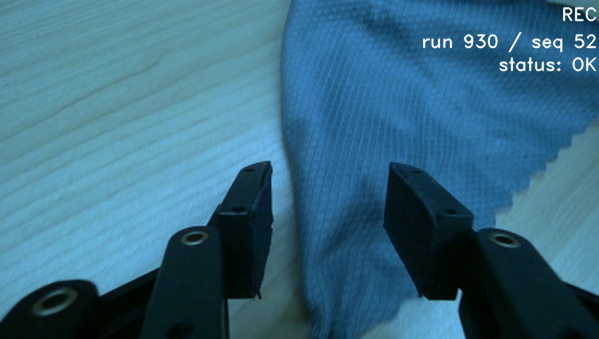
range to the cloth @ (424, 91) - 14.2 centimetres
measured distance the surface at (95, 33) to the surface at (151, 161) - 8.5 centimetres
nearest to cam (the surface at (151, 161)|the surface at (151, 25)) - the surface at (151, 161)
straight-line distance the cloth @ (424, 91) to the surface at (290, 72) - 6.3 centimetres
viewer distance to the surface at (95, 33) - 15.5 centimetres
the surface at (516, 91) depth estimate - 15.2 centimetres
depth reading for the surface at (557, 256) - 11.9 centimetres
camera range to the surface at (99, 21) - 15.9 centimetres
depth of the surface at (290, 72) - 14.1 centimetres
